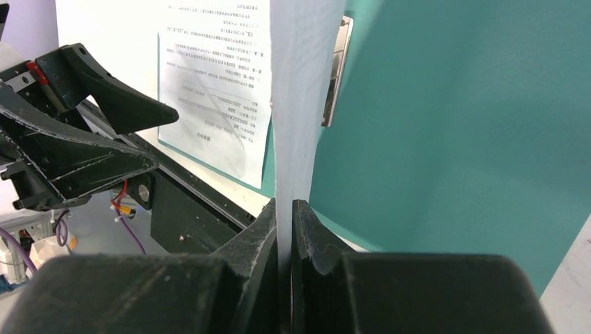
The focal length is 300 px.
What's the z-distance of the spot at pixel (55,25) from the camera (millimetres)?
About 605 millimetres.
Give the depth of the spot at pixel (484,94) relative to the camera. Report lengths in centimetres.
Estimated at 21.8 centimetres.
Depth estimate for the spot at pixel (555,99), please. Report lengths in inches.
Around 7.8 inches.
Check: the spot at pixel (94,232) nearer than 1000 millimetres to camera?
Yes
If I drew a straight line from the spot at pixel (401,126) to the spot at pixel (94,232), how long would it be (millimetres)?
~740 millimetres
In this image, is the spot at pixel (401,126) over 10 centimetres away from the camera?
Yes
